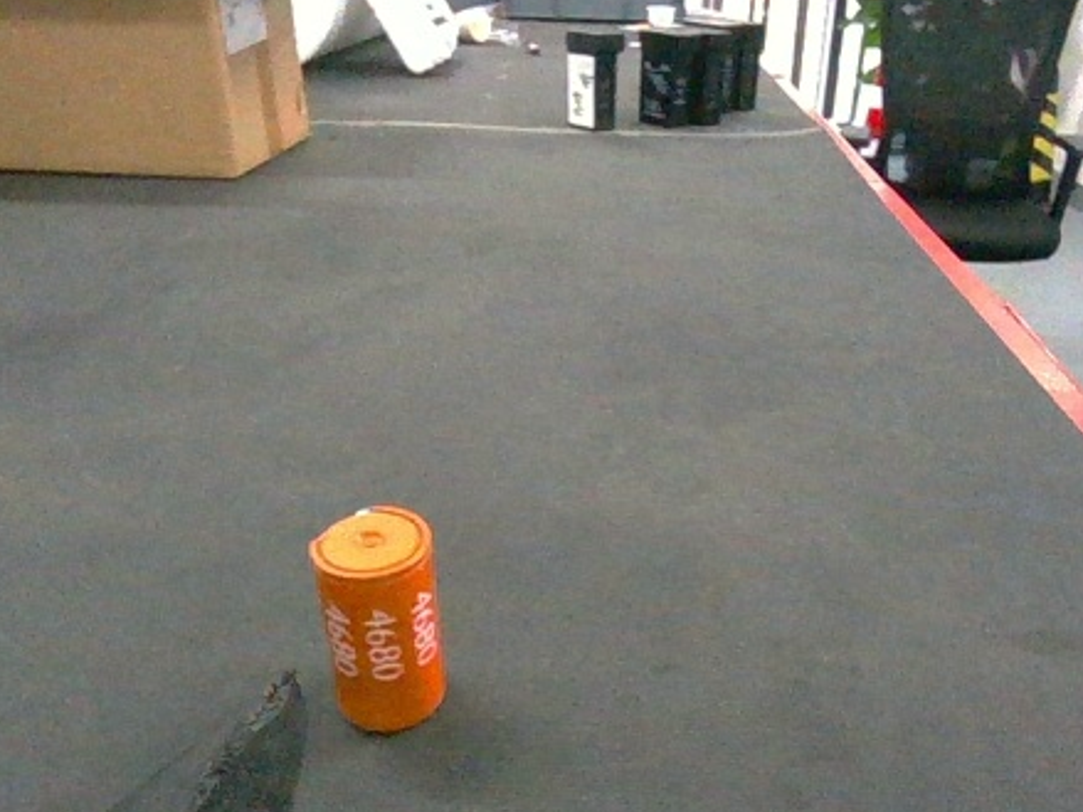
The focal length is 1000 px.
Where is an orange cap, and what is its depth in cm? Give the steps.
Pixel: (378, 618)
Edges: (364, 510), (406, 728)
Span in the image = sqrt((406 - 364)**2 + (728 - 510)**2) = 222 px
Actual span ~ 8.9 cm
Distance from the camera = focal length * actual span / span in the image = 1000 * 8.9 / 222 = 40.1 cm
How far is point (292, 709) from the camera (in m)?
0.100
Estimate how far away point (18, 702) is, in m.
0.413
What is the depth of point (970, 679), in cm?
43.7
